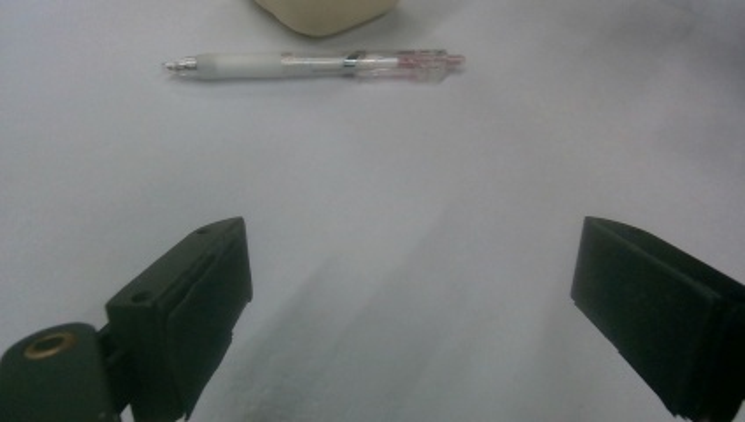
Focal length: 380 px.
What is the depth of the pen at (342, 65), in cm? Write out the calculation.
Real size ≈ 15.2 cm
Opposite edges: (166, 65), (462, 65)
Size in pixels = 462 - 166 = 296 px
Distance = focal length × real size / size in pixels = 380 × 15.2 / 296 = 19.5 cm
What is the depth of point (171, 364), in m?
0.061
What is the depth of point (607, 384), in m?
0.129
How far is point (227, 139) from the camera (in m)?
0.164
